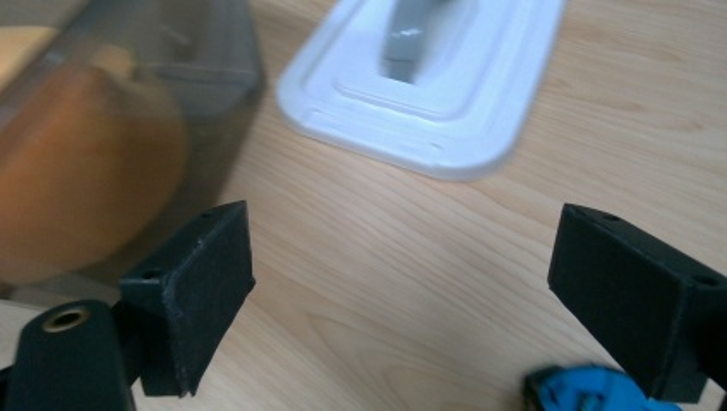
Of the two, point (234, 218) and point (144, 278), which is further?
point (234, 218)

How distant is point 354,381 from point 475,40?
0.804 ft

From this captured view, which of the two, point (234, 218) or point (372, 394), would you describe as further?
point (372, 394)

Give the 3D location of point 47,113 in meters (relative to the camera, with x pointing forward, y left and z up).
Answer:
(0.120, 0.102, 0.030)

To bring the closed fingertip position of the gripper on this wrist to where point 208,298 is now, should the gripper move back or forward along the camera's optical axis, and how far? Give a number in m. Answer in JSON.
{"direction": "back", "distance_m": 0.038}

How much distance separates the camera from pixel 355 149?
9.58 inches

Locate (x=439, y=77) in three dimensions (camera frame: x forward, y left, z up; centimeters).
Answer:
(25.8, -5.3, 8.8)

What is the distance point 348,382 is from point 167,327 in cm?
13.2

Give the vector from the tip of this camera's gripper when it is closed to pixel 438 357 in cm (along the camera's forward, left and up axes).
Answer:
(6.5, -2.7, -6.6)

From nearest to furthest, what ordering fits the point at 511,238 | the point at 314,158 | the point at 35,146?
the point at 35,146, the point at 511,238, the point at 314,158

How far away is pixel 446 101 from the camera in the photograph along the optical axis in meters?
0.25

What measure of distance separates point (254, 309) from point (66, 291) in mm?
83

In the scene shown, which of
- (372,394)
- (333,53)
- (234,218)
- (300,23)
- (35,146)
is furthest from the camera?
(300,23)

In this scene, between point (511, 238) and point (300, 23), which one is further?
point (300, 23)

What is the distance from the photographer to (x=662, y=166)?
219mm

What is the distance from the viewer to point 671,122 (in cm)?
23.4

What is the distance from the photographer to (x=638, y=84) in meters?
0.25

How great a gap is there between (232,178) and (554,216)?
0.20 m

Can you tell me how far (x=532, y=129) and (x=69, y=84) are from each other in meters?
0.24

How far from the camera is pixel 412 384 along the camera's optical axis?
6.81 inches

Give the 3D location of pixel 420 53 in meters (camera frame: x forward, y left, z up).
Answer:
(0.272, -0.042, 0.110)

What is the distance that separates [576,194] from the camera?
0.704ft

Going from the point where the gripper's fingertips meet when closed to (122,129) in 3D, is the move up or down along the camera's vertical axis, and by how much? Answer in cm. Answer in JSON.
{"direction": "up", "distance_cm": 3.7}

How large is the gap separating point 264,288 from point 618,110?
249 millimetres

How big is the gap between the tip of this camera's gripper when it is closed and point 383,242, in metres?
0.10

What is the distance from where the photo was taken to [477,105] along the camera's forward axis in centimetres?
24.4

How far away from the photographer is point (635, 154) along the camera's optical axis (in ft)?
0.74
